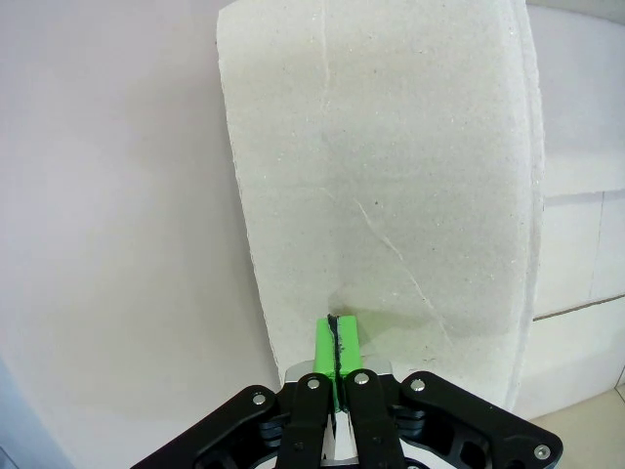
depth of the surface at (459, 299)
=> approximately 0.149 m
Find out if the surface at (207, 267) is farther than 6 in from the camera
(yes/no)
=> yes
